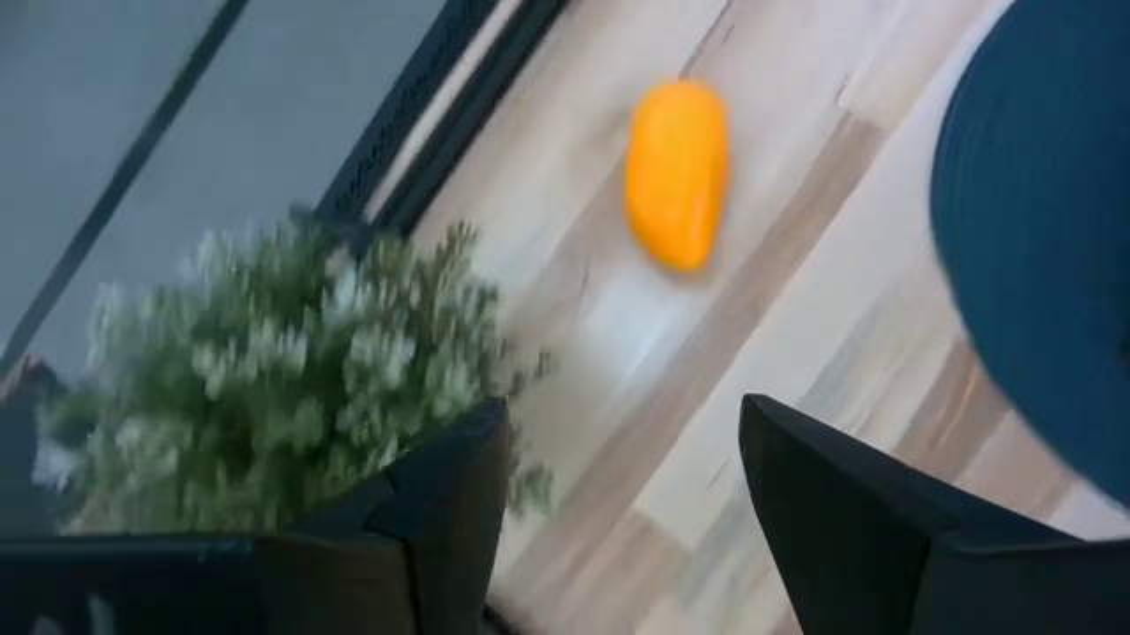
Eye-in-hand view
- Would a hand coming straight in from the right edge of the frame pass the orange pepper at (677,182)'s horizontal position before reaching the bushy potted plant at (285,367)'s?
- Yes
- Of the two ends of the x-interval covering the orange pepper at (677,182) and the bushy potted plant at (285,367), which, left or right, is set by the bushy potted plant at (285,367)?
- Left
